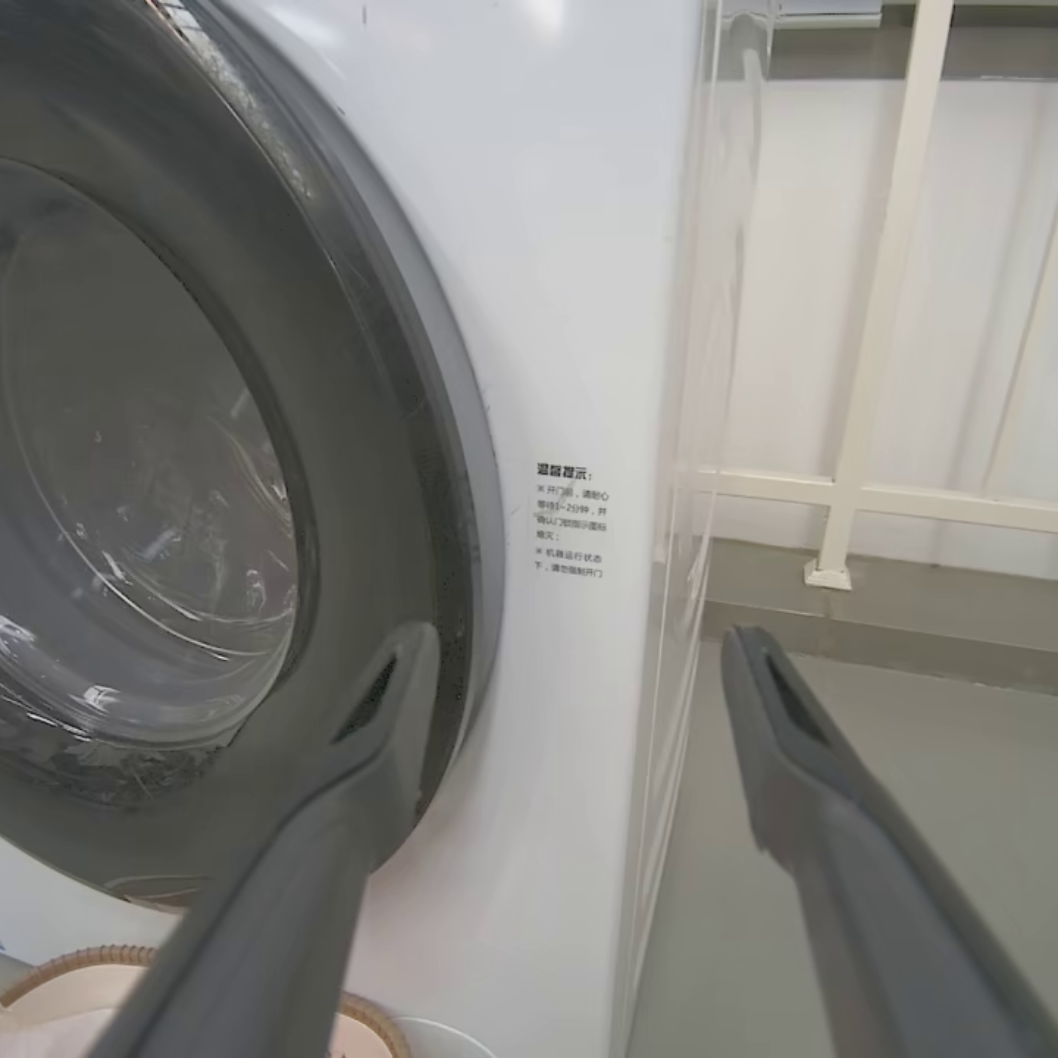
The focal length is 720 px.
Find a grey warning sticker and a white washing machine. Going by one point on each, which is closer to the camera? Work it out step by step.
Grey warning sticker: pixel (567, 494), depth: about 29.7 cm
White washing machine: pixel (340, 207), depth: about 24.2 cm
Depths: 24.2 < 29.7
Closer: white washing machine
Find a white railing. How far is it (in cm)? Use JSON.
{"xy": [855, 497], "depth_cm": 117.2}
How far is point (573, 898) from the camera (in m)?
0.391
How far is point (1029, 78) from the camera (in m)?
1.006
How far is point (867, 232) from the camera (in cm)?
111.2
